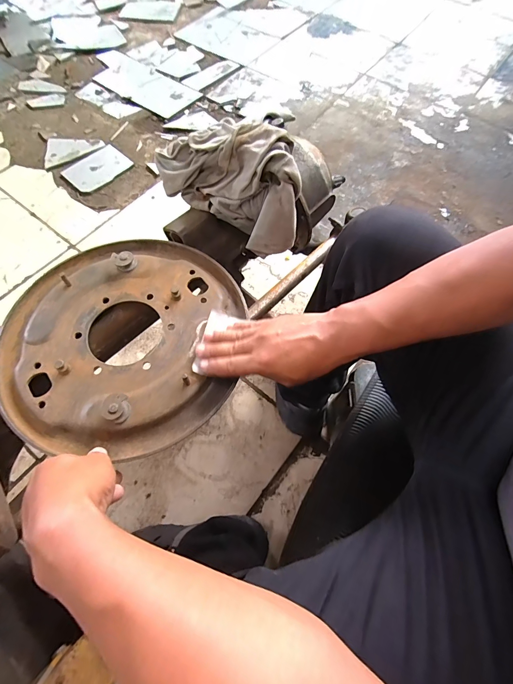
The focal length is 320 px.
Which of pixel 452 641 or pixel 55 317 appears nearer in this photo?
pixel 452 641

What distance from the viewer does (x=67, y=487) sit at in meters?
0.230

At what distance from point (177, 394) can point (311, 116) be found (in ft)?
3.950

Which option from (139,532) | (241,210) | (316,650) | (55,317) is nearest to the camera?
(316,650)

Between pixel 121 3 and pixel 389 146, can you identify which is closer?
pixel 389 146

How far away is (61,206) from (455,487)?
111.4 cm

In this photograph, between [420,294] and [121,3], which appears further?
[121,3]

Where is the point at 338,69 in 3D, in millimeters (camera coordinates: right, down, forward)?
(326, -1083, 1281)

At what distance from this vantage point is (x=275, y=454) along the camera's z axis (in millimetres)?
689

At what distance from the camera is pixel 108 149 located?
1027 mm

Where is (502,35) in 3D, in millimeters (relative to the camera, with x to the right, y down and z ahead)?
(1023, -1274, 1339)

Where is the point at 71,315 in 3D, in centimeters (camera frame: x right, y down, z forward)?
(-23.6, -3.4, 41.1)

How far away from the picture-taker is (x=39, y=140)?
1.043 metres

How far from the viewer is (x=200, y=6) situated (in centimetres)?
141.5

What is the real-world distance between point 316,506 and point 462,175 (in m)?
1.104

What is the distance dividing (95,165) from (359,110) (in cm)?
92.3

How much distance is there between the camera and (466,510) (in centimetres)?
29.1

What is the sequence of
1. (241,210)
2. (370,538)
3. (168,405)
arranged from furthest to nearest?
(241,210) > (168,405) > (370,538)

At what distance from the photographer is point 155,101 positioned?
45.55 inches

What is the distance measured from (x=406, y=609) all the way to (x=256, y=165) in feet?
1.575

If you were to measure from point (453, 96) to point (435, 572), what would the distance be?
5.065 feet

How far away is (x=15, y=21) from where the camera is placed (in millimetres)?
1331

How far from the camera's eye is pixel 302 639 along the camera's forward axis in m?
0.172
